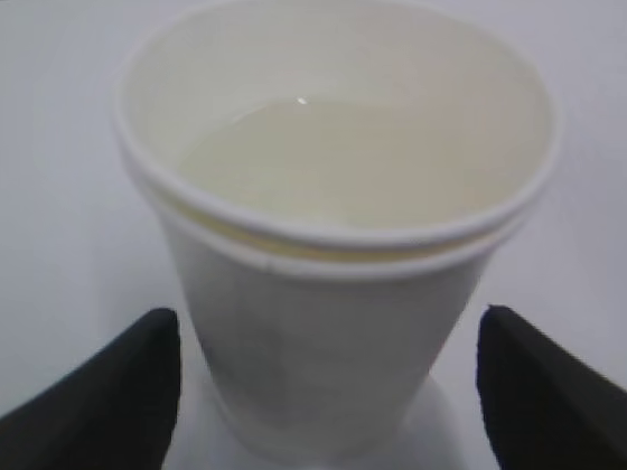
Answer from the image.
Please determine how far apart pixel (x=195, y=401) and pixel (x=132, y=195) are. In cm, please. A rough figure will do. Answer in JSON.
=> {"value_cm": 8}
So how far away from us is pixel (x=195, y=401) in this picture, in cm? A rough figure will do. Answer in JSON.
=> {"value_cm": 13}
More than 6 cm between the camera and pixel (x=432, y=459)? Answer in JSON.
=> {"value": true}
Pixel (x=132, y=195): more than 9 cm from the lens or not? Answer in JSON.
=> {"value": true}
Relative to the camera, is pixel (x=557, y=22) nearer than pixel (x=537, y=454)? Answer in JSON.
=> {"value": false}
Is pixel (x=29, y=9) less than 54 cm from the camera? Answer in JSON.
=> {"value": true}
